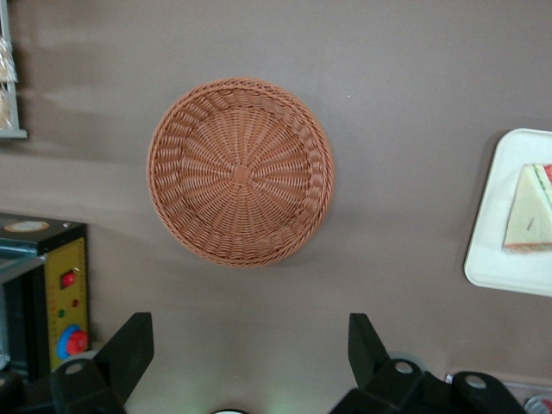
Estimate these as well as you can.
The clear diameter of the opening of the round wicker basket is 11 inches.
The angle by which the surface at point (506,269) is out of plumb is 89°.
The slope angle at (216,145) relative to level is 1°.
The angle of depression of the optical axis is 77°.
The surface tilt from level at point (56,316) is 90°.
